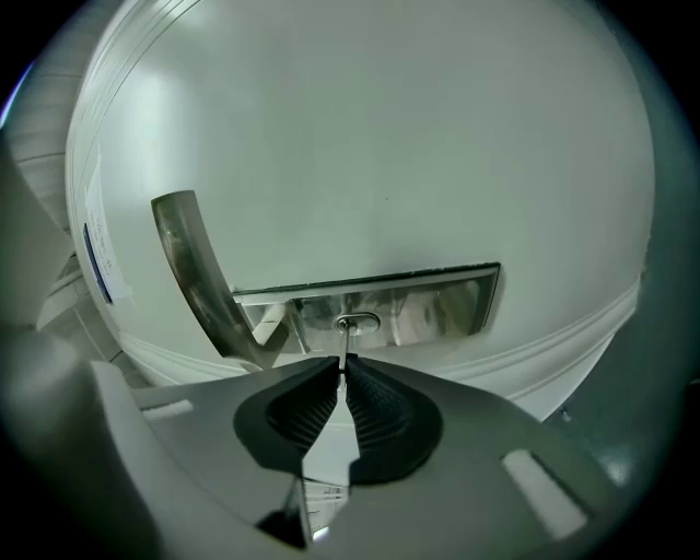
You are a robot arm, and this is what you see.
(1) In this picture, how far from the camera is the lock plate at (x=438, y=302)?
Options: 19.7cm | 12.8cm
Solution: 12.8cm
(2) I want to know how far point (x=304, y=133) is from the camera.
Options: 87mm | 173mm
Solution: 87mm
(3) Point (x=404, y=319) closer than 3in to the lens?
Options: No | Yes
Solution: No
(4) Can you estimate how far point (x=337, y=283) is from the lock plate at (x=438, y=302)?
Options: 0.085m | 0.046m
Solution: 0.085m
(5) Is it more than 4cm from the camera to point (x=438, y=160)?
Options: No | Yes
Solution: Yes
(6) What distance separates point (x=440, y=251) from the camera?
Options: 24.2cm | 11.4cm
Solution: 11.4cm
